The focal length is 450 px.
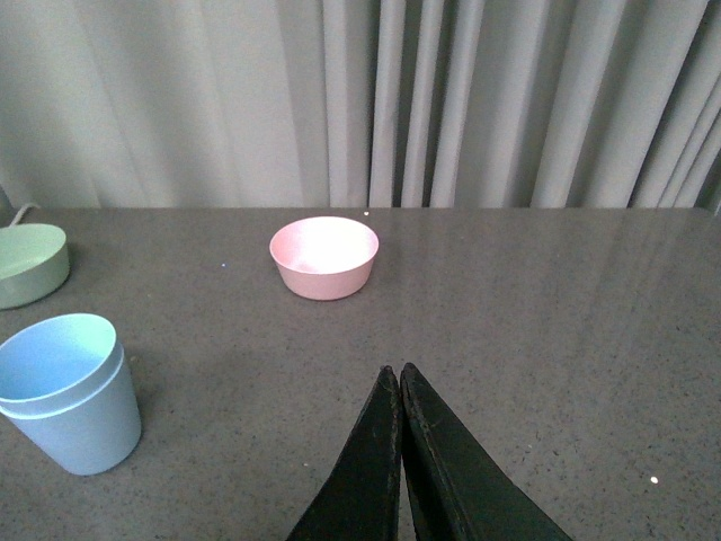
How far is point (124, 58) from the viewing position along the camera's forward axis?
56.2 centimetres

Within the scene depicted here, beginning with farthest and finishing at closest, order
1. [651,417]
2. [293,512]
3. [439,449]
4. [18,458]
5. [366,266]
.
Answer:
1. [366,266]
2. [651,417]
3. [18,458]
4. [293,512]
5. [439,449]

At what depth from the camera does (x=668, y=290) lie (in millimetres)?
505

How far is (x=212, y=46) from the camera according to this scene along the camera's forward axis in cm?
55.0

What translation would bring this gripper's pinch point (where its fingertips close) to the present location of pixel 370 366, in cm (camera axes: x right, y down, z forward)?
(0.0, 5.9, 30.4)

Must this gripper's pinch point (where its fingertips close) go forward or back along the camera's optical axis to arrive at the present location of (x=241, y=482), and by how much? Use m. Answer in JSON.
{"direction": "forward", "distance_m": 0.211}

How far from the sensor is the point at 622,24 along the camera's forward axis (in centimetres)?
52.5

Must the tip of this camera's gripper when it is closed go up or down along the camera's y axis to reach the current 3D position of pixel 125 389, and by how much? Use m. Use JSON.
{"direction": "down", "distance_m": 0.056}

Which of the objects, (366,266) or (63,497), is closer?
(63,497)

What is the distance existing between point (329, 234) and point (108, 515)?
35.5 cm

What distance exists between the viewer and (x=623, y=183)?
0.643 m

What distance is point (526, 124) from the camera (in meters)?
0.622

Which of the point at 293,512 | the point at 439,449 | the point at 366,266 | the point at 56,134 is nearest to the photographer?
the point at 439,449

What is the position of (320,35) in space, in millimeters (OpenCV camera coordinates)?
(-49, -290, 538)

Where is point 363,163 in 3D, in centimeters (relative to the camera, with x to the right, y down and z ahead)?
(0.3, -15.9, 63.8)

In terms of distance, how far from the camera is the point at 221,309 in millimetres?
473

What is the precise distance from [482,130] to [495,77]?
0.231 ft

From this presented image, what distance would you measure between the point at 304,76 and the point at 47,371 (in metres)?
0.433

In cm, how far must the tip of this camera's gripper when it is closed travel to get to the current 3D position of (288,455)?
26.2

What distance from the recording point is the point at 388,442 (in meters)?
0.073

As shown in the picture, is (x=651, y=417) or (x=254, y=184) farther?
(x=254, y=184)

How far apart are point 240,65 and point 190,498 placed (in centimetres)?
49.0

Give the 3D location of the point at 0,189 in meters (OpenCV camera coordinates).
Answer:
(-0.549, -0.131, 0.677)

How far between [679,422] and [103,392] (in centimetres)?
42.8

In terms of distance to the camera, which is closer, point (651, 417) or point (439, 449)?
point (439, 449)

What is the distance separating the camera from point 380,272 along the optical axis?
1.739 ft

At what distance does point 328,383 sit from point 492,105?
0.439 meters
